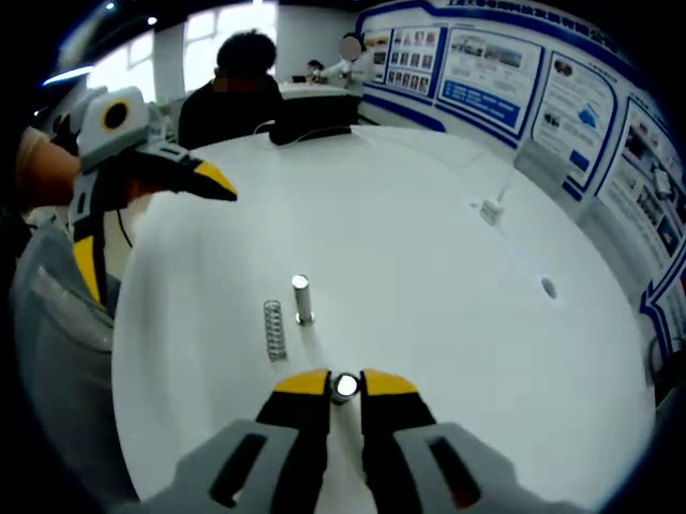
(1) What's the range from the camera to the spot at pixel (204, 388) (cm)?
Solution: 14.0
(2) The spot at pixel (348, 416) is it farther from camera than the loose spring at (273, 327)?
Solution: no
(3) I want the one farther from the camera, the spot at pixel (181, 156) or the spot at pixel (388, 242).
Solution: spot at pixel (388, 242)
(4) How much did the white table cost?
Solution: The photo can't tell me that.
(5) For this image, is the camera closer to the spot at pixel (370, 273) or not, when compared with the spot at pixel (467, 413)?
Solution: no
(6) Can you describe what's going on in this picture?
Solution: A gripper with yellow-tipped jaws holds a small shiny part over a white table with a coiled spring and a metal pin on it, while another gripper is at the left and people and wall posters are in the background.
